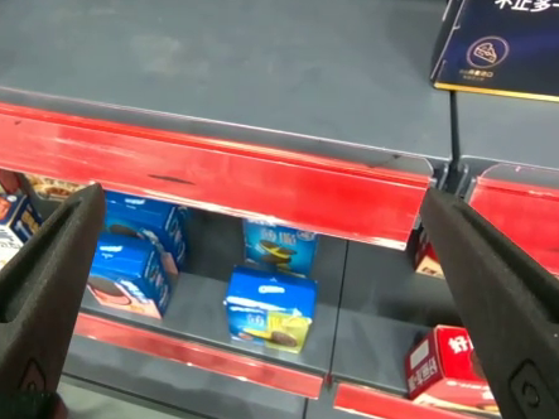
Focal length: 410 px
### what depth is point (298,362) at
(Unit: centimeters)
~57.1 centimeters

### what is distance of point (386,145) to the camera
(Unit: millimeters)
~209 millimeters

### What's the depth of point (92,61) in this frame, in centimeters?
~24.2 centimeters

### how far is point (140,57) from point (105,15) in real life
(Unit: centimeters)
~5.6 centimeters

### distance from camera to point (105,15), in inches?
~10.6 inches

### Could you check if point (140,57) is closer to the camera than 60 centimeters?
yes

